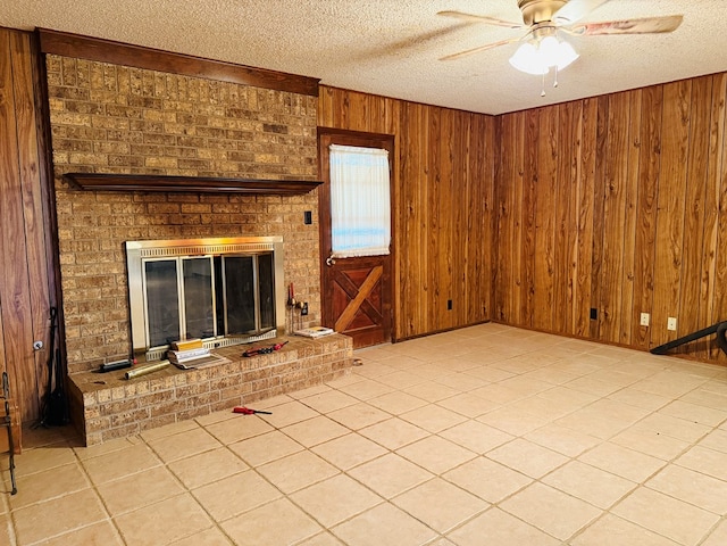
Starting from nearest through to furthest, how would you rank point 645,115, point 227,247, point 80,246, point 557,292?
point 80,246, point 227,247, point 645,115, point 557,292

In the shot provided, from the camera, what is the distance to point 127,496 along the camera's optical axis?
7.96 feet

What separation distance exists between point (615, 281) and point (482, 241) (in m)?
1.57

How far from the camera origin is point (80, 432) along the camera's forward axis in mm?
3088

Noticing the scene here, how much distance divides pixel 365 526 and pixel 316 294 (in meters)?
2.57

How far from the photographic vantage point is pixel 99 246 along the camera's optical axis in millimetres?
3367

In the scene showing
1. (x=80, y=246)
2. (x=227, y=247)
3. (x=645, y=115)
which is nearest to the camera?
(x=80, y=246)

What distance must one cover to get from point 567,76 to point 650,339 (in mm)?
2556

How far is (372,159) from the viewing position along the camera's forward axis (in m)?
4.90

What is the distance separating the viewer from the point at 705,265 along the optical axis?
14.4 feet

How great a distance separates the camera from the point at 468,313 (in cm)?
600

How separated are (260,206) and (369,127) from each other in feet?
4.75

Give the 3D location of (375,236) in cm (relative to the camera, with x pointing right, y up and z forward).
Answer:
(12, 37, 498)

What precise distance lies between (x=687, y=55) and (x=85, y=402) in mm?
4699

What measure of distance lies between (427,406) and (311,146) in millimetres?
2406

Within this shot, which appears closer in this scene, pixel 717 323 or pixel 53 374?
pixel 53 374

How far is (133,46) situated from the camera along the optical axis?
11.1 feet

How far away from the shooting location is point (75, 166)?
10.7 ft

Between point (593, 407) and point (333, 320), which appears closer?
point (593, 407)

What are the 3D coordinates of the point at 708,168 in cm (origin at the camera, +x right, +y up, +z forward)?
(298, 90, 433)

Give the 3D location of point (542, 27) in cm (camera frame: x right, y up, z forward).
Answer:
(92, 126, 257)

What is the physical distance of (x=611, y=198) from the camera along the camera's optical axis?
4.97 meters

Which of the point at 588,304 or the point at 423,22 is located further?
the point at 588,304
